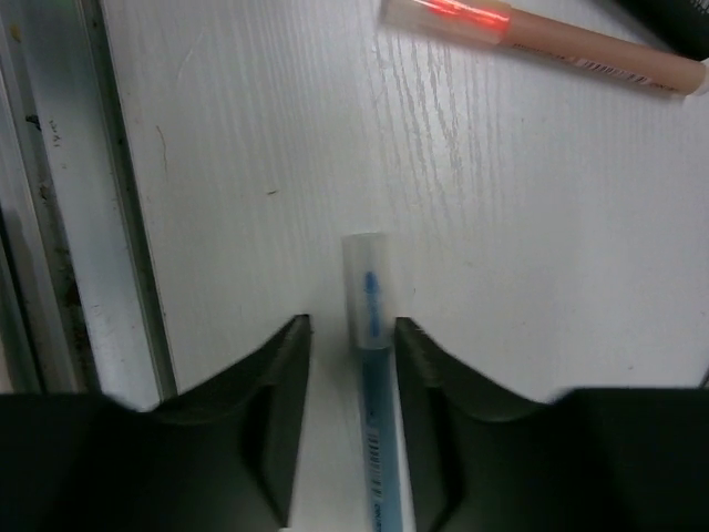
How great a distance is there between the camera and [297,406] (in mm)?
114

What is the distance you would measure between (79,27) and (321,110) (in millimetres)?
78

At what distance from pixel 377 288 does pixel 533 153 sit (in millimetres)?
74

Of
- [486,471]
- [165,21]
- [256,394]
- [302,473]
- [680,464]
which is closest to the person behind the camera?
[680,464]

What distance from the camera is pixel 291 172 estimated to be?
0.145 m

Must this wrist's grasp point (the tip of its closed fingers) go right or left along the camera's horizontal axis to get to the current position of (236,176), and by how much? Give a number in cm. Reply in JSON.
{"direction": "left", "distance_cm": 3.7}

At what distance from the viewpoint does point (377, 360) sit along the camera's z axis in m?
0.158

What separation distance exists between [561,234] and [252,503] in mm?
141

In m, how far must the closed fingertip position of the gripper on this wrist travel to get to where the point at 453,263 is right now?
0.044

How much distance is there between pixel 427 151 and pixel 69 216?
12.0cm

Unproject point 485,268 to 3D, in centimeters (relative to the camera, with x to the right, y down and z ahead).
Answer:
(4.9, 0.2, 16.0)

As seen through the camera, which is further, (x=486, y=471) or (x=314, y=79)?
(x=314, y=79)

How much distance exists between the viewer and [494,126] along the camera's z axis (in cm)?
15.3

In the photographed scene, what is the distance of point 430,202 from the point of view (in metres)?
0.153

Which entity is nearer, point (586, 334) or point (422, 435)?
point (422, 435)

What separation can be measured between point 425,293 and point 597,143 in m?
0.084

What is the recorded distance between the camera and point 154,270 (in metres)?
0.144

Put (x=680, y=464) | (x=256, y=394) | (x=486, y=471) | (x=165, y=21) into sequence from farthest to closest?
1. (x=165, y=21)
2. (x=256, y=394)
3. (x=486, y=471)
4. (x=680, y=464)

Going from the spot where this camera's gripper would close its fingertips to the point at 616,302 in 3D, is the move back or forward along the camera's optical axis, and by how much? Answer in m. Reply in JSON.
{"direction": "forward", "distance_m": 0.021}

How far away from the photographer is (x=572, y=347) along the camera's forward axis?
0.170 m

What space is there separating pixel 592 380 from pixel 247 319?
0.137 metres

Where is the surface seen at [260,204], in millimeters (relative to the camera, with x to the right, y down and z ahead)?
(-30, -20, 145)

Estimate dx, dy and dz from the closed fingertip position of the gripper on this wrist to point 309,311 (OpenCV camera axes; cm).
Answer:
(-1.4, -0.4, 0.4)

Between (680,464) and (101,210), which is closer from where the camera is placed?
(680,464)

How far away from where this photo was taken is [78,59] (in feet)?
0.437

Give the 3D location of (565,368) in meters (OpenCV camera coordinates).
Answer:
(0.085, 0.041, 0.171)

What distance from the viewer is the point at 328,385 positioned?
0.516 ft
